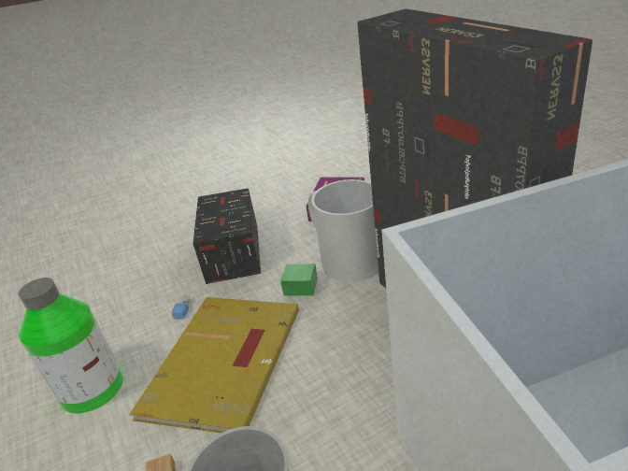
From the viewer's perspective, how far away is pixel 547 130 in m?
0.37

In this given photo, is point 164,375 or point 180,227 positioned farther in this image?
point 180,227

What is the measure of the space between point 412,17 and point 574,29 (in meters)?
1.26

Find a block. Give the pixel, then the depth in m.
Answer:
(299,279), 0.642 m

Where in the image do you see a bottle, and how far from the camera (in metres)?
(67,348), 0.508 metres

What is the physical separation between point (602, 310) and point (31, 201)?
92.7 centimetres

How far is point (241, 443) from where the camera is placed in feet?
1.36

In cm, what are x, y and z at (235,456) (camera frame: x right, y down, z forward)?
(-6.1, 17.3, 41.9)

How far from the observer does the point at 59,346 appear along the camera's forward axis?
0.50 m

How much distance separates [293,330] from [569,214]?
330 mm

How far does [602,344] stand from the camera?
0.49 meters

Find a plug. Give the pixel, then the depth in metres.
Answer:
(181, 307), 0.649 metres

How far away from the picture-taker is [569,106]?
37.2 cm

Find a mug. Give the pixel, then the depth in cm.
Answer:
[346,231], 62.0 cm

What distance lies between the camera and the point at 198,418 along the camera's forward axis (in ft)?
1.68

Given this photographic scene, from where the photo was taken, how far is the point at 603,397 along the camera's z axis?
0.47 m

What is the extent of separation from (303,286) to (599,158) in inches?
21.72

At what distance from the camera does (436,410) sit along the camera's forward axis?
345 millimetres

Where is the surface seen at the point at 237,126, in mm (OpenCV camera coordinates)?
(-163, -235, 1156)
